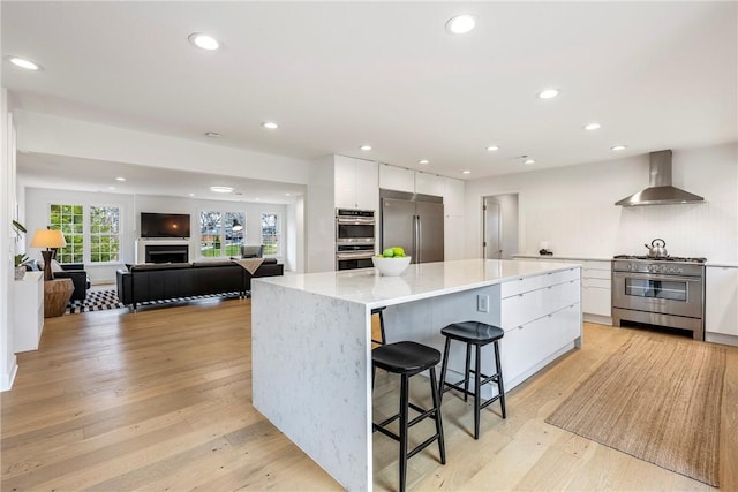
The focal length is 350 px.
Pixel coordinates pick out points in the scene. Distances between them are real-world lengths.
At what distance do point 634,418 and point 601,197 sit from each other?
3.88 metres

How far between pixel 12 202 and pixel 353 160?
362 centimetres

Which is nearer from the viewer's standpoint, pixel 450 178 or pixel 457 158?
pixel 457 158

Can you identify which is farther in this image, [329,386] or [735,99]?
[735,99]

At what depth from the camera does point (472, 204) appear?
6.93 metres

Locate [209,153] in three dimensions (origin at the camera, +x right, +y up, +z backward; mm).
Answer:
(-1976, 1142, -4367)

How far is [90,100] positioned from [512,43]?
3.27 meters

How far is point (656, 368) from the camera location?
3.24 metres

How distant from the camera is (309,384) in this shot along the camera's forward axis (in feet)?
6.25

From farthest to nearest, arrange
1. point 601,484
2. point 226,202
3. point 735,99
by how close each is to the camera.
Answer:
point 226,202
point 735,99
point 601,484

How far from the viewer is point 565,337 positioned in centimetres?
344

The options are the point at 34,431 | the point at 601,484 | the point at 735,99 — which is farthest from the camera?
the point at 735,99

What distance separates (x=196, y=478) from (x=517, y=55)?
116 inches

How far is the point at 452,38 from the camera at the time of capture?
200 centimetres

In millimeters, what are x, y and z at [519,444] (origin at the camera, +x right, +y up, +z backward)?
(867, -1143, -2033)

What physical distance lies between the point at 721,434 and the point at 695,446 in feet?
0.93

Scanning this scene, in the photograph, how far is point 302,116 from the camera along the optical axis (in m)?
3.32

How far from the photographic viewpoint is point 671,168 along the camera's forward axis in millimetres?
4609

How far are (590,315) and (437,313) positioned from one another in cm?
344

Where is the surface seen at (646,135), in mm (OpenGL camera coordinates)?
(3054, 1219, -3887)

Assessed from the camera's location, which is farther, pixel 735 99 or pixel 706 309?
pixel 706 309

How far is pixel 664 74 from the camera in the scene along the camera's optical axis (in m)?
2.44

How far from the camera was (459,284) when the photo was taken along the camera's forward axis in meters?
2.20
